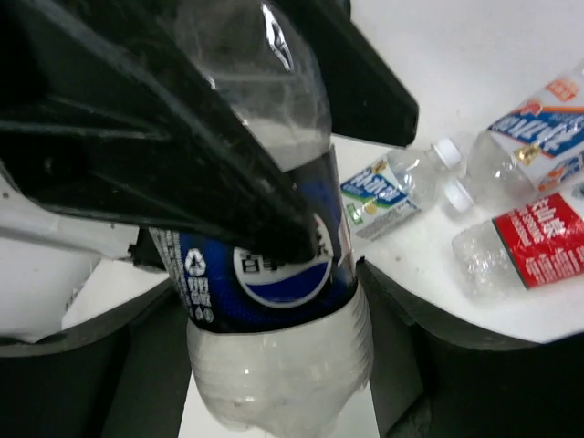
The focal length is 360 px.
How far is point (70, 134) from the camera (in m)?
0.08
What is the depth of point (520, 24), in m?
0.37
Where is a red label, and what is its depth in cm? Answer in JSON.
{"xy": [542, 233], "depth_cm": 25.4}
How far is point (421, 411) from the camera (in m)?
0.07
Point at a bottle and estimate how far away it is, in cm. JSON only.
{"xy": [396, 187], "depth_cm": 34.4}
